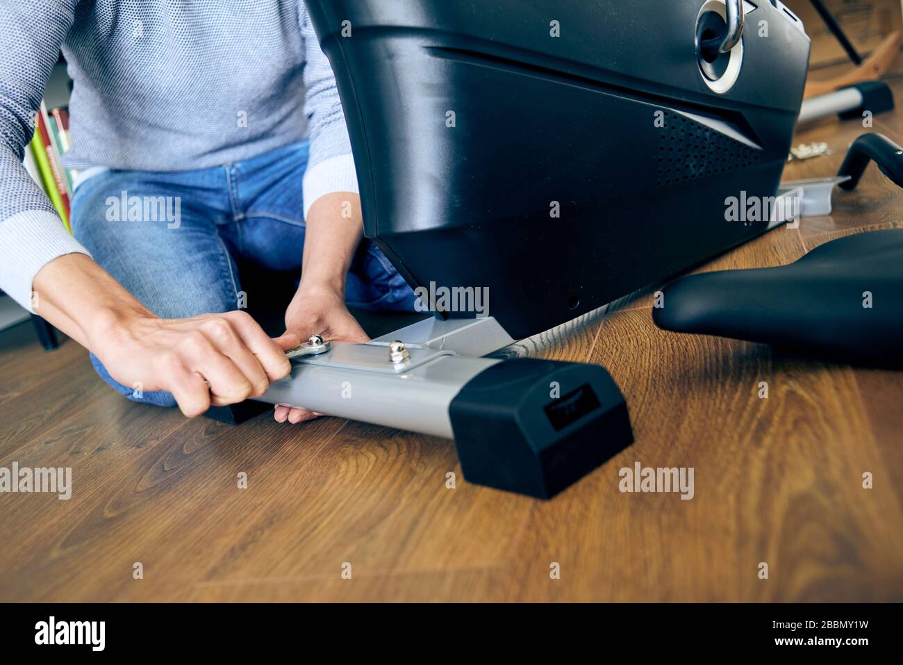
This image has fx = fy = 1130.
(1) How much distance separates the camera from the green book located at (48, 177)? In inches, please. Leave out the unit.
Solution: 77.8
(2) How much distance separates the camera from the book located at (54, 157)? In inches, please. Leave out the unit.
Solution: 77.9
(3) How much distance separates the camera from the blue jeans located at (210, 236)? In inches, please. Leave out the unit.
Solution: 54.6
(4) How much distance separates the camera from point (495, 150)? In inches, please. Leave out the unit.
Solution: 39.5
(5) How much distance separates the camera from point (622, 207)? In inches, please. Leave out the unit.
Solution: 43.4
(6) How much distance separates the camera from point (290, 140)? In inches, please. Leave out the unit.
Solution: 58.6
